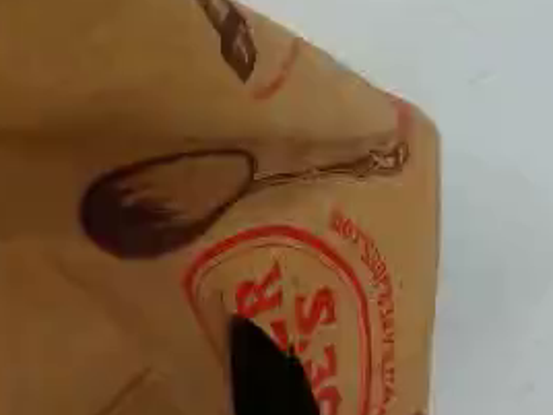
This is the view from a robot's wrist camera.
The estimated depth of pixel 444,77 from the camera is 39 cm.
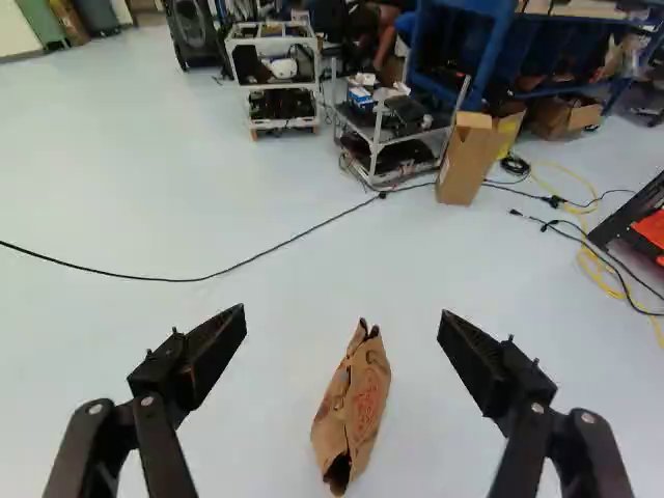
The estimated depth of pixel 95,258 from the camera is 122 cm.
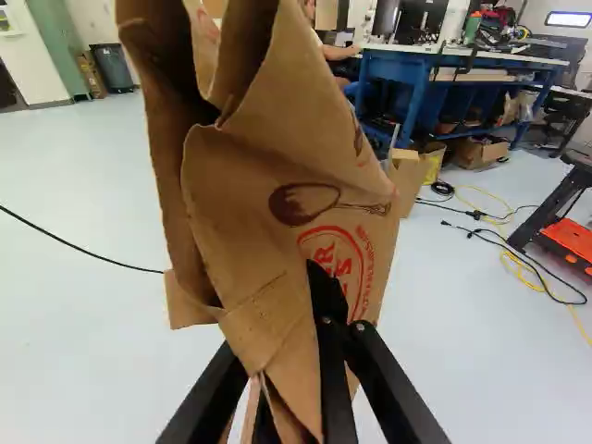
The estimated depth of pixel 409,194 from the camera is 156 cm.
